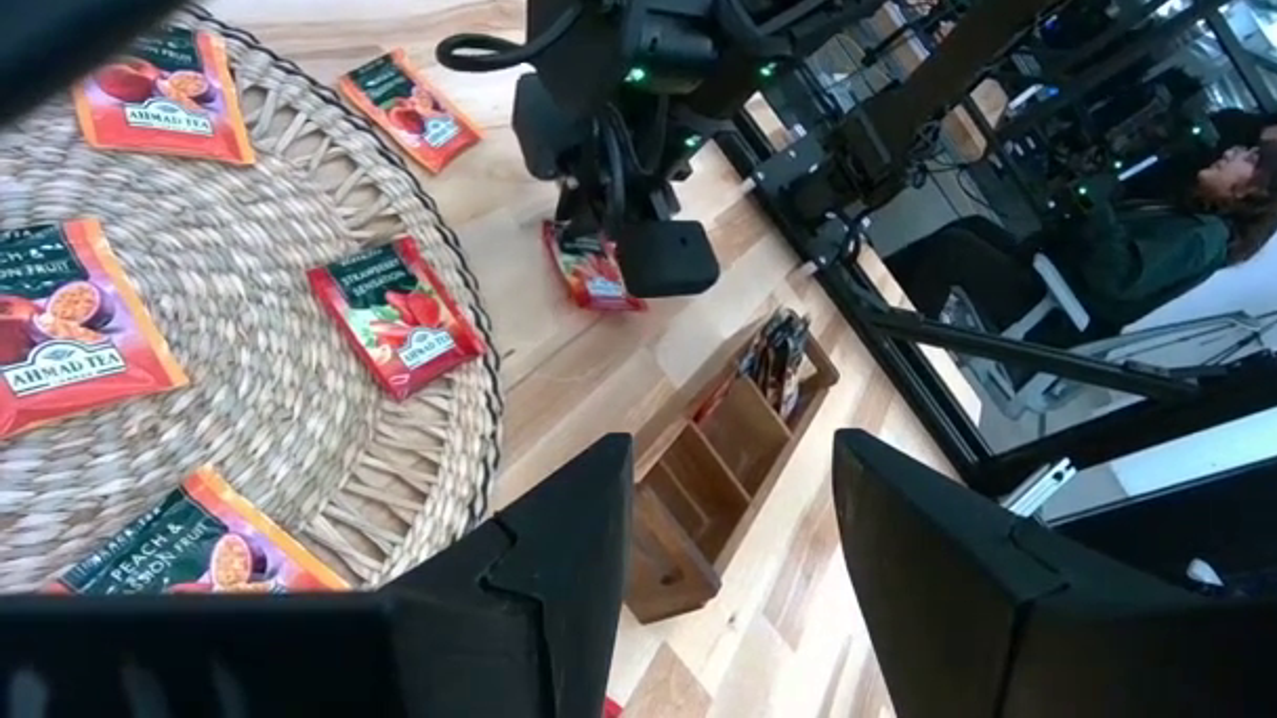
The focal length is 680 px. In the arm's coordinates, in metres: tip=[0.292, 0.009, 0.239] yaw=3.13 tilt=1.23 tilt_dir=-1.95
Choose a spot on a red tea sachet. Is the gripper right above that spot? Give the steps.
Red tea sachet: at (385, 297)
Spot straight below the gripper: (238, 713)
Offset right in the image ≈ -0.009 m, after correcting for the viewing angle (in raw pixels, the point is right of the landing spot)
Offset up in the image ≈ 0.186 m
Image right, in the arm's axes = (cos(yaw), sin(yaw)) = (cos(3.13), sin(3.13)) = (-1.000, 0.012)
Image up, in the arm's axes = (-sin(yaw), cos(yaw)) = (-0.012, -1.000)
Move = offset right * image right + offset up * image up = -0.009 * (-1.000, 0.012) + 0.186 * (-0.012, -1.000) = (0.007, -0.186) m
Goal = tip + move = (0.292, 0.009) + (0.007, -0.186) = (0.299, -0.177) m
Distance to move = sqrt(0.007^2 + (-0.186)^2) = 0.186 m
Lined up (within 0.02 m)? 0.186 >= 0.02, so no
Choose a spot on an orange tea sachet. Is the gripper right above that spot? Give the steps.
Orange tea sachet: at (156, 99)
Spot straight below the gripper: (238, 713)
Offset right in the image ≈ -0.134 m
Offset up in the image ≈ 0.227 m
Image right, in the arm's axes = (cos(yaw), sin(yaw)) = (cos(3.13), sin(3.13)) = (-1.000, 0.012)
Image up, in the arm's axes = (-sin(yaw), cos(yaw)) = (-0.012, -1.000)
Move = offset right * image right + offset up * image up = -0.134 * (-1.000, 0.012) + 0.227 * (-0.012, -1.000) = (0.131, -0.229) m
Goal = tip + move = (0.292, 0.009) + (0.131, -0.229) = (0.423, -0.220) m
Distance to move = sqrt(0.131^2 + (-0.229)^2) = 0.264 m
Lined up (within 0.02 m)? 0.264 >= 0.02, so no
